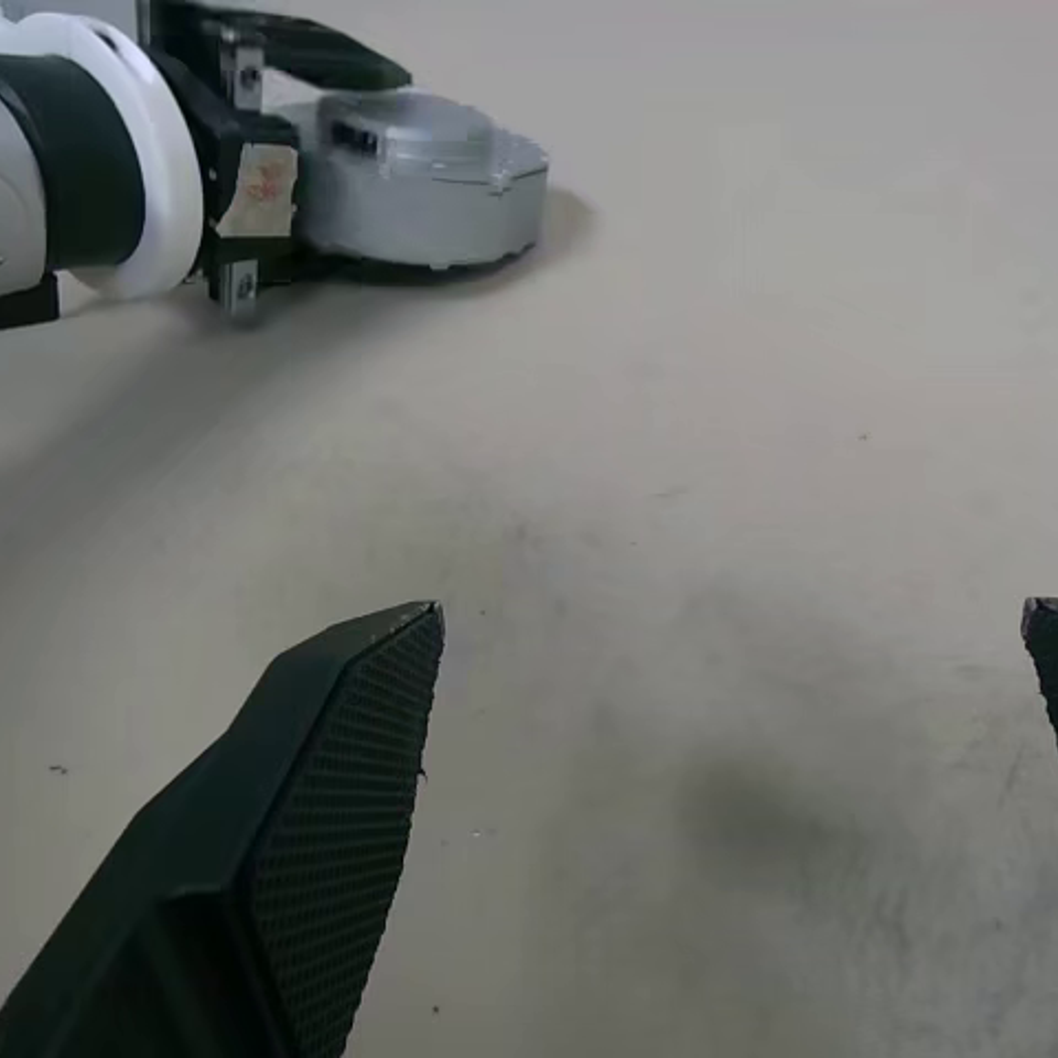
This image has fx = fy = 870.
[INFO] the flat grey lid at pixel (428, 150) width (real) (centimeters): 7.2
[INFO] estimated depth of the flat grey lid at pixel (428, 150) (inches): 9.8
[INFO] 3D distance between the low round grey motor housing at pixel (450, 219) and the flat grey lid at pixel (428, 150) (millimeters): 20
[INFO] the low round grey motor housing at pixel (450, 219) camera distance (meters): 0.261
